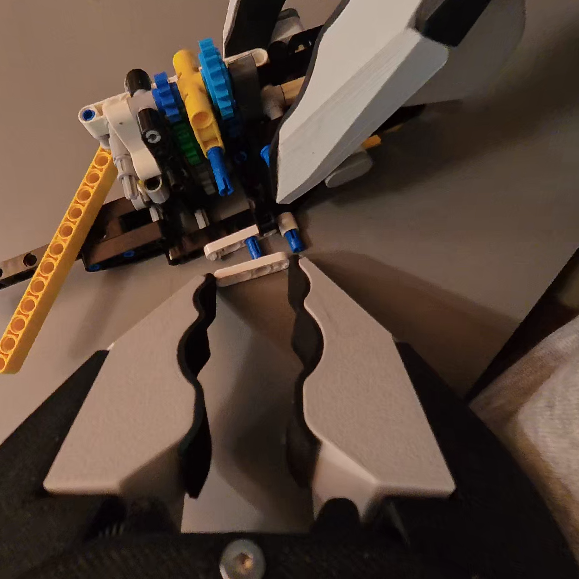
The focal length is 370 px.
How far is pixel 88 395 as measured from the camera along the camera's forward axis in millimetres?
75

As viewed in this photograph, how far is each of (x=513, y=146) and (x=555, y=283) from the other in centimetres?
5.6

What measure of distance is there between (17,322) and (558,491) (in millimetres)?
165

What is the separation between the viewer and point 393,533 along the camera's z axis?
0.198ft

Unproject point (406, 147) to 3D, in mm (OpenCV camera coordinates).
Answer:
(47, -58, 165)

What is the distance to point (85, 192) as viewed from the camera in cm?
14.2

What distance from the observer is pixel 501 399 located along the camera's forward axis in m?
0.129

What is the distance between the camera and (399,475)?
0.066 meters

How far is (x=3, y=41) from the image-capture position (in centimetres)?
20.6

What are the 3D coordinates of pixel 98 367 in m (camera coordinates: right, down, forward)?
(-0.045, 0.019, 0.082)

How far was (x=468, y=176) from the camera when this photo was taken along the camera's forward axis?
0.522 ft

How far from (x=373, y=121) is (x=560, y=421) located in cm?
7.9

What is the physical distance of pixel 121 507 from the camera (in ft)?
0.190

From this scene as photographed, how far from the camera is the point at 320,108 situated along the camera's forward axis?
0.099 metres

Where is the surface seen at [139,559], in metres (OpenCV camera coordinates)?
(-0.020, 0.037, 0.046)
